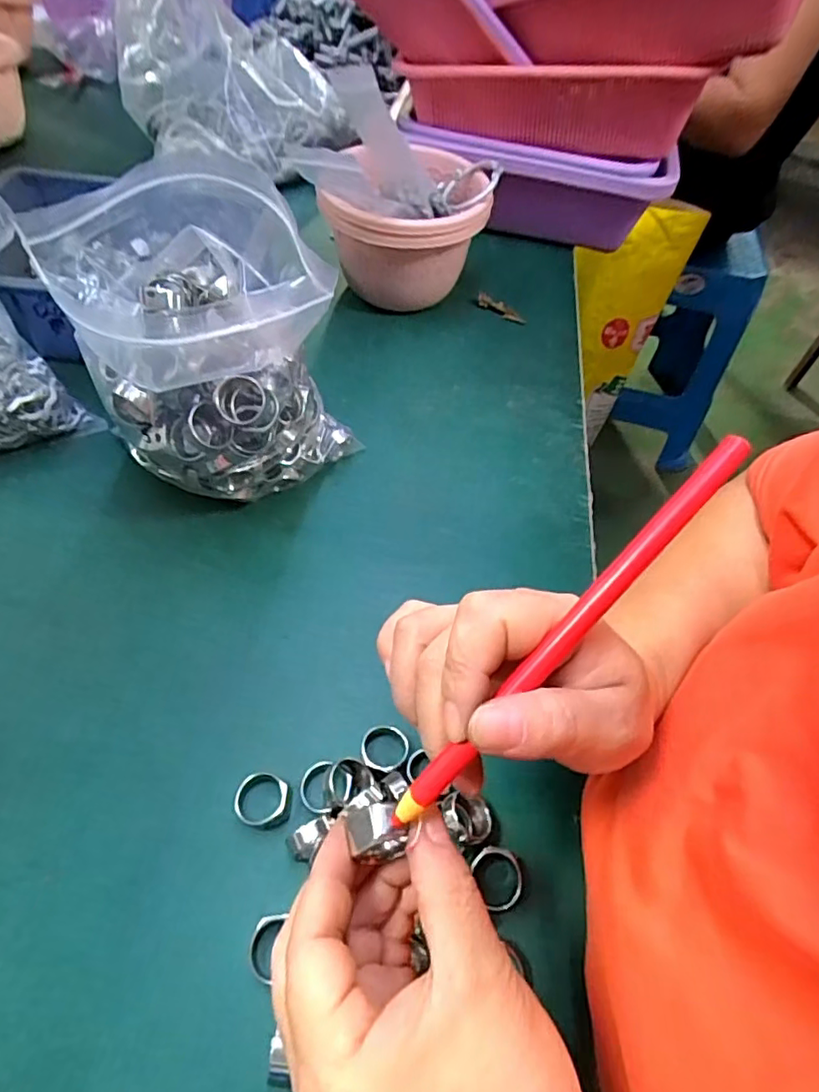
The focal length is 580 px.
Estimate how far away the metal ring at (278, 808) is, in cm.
29.8
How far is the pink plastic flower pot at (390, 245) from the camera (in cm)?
51.3
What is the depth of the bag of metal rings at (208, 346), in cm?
35.9
